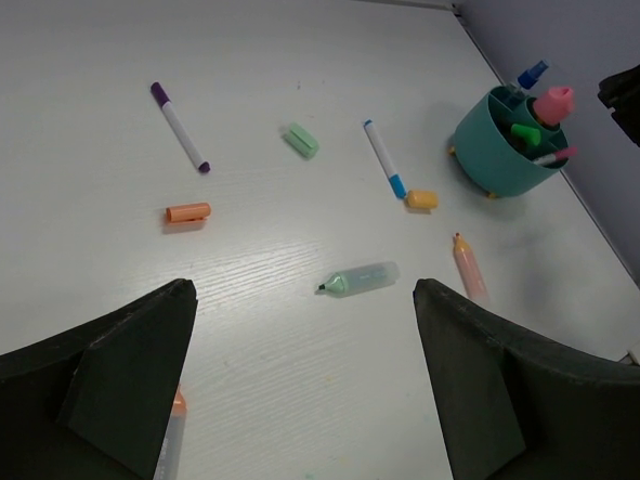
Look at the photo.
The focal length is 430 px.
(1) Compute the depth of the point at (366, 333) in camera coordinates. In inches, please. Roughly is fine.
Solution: 17 in
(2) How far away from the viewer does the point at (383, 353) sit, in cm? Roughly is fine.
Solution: 44 cm
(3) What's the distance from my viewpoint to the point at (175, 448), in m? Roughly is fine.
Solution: 0.33 m
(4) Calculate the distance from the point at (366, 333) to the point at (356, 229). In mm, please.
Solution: 124 mm
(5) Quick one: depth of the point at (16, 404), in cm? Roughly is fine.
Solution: 6 cm
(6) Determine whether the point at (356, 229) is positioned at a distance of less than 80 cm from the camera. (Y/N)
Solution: Y
